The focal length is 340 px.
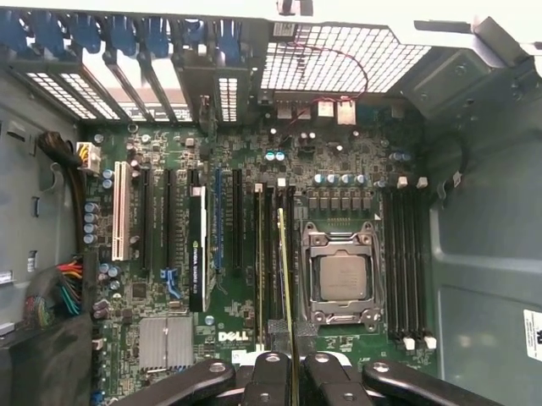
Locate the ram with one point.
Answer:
[287, 280]

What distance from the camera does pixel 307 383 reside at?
10.4 cm

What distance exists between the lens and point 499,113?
0.24 metres

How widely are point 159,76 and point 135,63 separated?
1.9 cm

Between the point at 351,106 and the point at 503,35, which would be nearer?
the point at 503,35

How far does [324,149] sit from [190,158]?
12.8cm

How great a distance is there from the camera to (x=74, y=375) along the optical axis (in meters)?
0.23

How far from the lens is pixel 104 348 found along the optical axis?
0.29 metres

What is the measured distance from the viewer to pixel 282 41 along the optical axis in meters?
0.20

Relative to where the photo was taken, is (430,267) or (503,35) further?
(430,267)

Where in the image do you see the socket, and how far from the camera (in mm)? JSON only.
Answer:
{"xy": [343, 274], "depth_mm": 308}

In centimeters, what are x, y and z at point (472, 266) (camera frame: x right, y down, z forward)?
(16.6, 4.8, 27.2)

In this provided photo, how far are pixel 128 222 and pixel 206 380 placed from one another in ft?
0.75

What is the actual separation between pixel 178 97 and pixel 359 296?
0.23m

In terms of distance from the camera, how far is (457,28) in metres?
0.20

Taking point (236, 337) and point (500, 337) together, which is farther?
point (236, 337)

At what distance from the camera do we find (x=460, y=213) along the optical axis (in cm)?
29.2

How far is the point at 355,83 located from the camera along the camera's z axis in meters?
0.28

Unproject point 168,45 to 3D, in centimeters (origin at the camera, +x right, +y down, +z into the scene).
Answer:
(-6.1, -9.8, 20.1)
